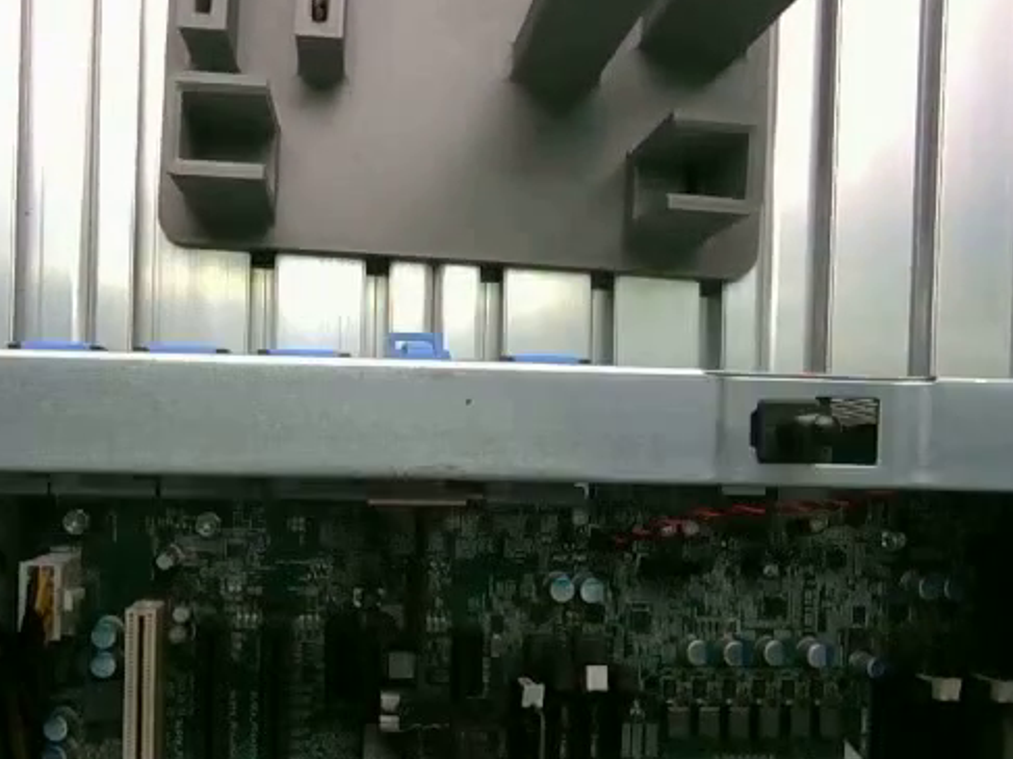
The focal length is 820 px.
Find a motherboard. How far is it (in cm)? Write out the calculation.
Pixel: (618, 641)
Edge pixels: (47, 676), (902, 669)
Span in pixels = √((902 - 47)² + (676 - 669)²) = 855 px
Physical span ≈ 28.3 cm
Depth = focal length · physical span / span in pixels = 820 · 28.3 / 855 = 27.1 cm
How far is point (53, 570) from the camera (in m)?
0.238
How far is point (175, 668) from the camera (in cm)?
26.1
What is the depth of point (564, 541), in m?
0.270
